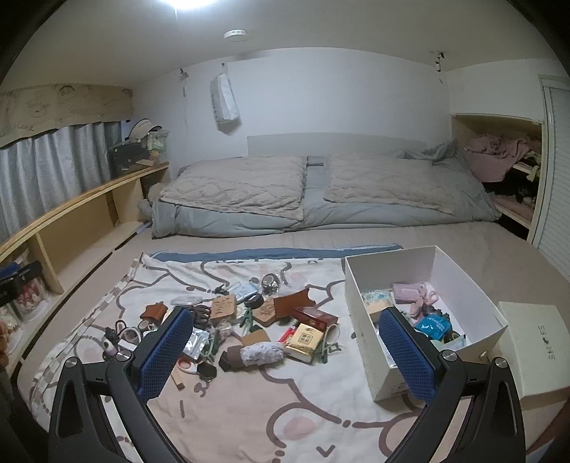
**Is the red box at (315, 316) further back in the scene than the folded grey quilt at (321, 199)? Write 1 for yes and 0 for no.**
0

**State how much farther from the camera pixel (264, 275) is than pixel (427, 312). I need it in inches. Tell me briefly.**
It's 8.5 inches deeper.

**what is distance of the white open box at (424, 264) to the camera
I need it in inches. Tell me briefly.**
Looks like 19.7 inches.

**Taking pixel (135, 266) as the closer one, how much farther is pixel (182, 150), in inches? Tell me briefly.**
Roughly 22.4 inches farther from the camera.

**Out of the gold box at (305, 340) and pixel (270, 102), which is closer in? Tell me briefly.**
The gold box at (305, 340), it seems.

